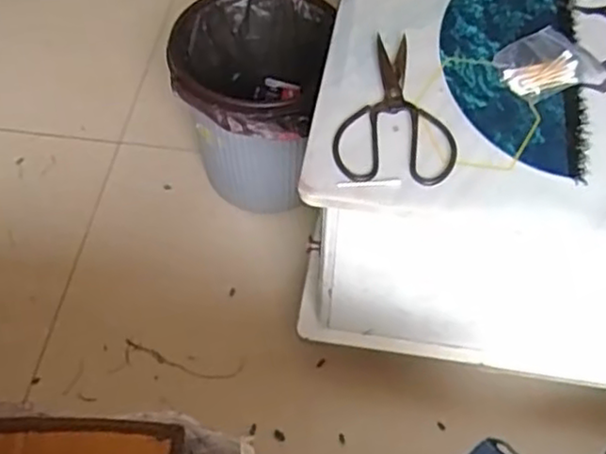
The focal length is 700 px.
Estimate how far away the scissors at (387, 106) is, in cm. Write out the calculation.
Opposite edges: (377, 35), (377, 174)
Actual size across the view ≈ 13.9 cm
Size in the image = 174 - 35 = 139 px
Depth = focal length · actual size / size in the image = 700 · 13.9 / 139 = 70.0 cm
